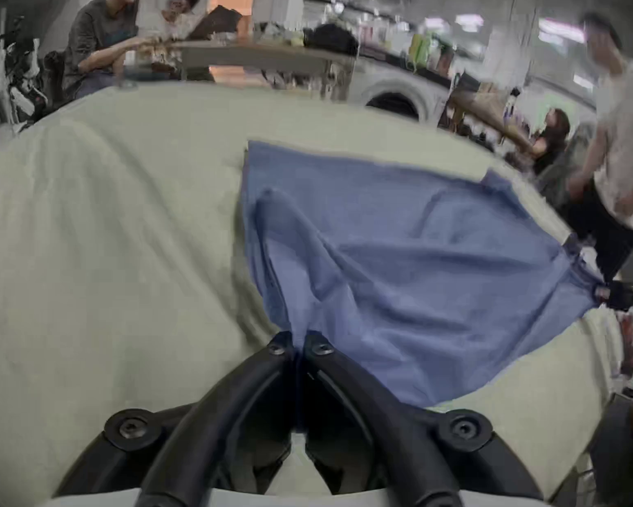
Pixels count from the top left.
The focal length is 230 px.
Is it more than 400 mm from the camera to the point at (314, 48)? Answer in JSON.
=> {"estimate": true}
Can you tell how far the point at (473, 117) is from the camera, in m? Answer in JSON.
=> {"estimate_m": 1.056}
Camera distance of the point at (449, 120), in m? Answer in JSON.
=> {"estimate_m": 1.119}
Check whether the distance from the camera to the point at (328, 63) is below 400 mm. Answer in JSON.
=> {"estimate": false}
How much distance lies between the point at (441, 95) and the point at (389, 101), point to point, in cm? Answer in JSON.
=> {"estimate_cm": 33.0}
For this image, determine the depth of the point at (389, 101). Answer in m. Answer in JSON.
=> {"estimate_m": 1.042}
